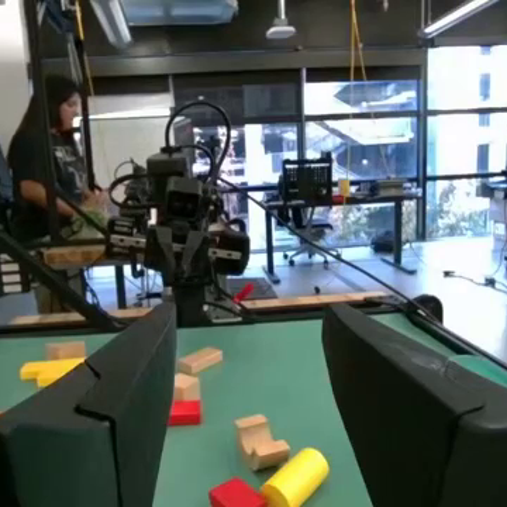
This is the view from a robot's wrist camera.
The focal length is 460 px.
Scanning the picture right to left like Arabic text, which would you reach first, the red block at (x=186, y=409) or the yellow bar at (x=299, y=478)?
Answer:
the yellow bar
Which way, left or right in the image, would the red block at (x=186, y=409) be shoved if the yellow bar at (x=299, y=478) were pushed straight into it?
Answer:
left
